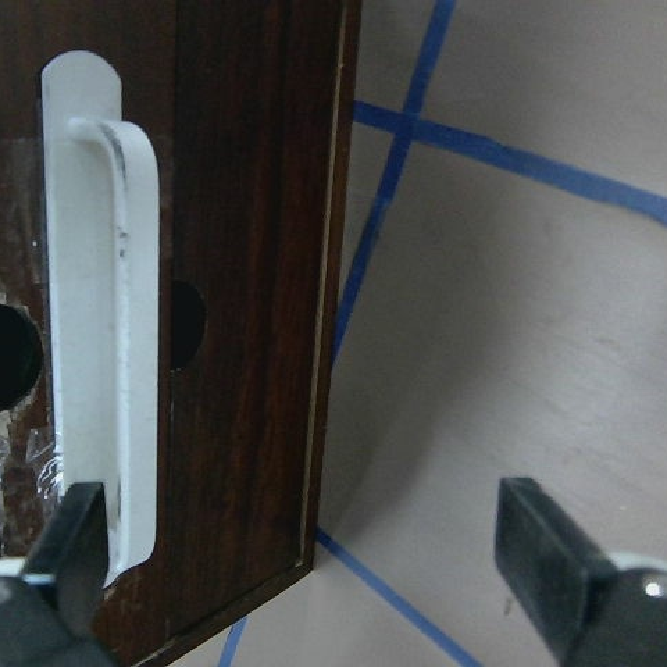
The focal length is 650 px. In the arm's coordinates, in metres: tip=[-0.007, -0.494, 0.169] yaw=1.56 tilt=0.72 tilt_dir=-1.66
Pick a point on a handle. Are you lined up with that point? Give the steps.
Handle: at (100, 173)
Where the gripper would land, going straight down: (540, 372)
Gap right in the image ≈ -0.091 m
Gap up in the image ≈ 0.082 m
Image right, in the arm's axes = (cos(yaw), sin(yaw)) = (cos(1.56), sin(1.56)) = (0.011, 1.000)
Image up, in the arm's axes = (-sin(yaw), cos(yaw)) = (-1.000, 0.011)
Move = gap right × image right + gap up × image up = -0.091 × (0.011, 1.000) + 0.082 × (-1.000, 0.011) = (-0.083, -0.090) m
Goal = tip + move = (-0.007, -0.494) + (-0.083, -0.090) = (-0.090, -0.584) m
Distance to move = √((-0.083)² + (-0.090)²) = 0.122 m
Lined up (within 0.02 m)? 0.122 ≥ 0.02, so no
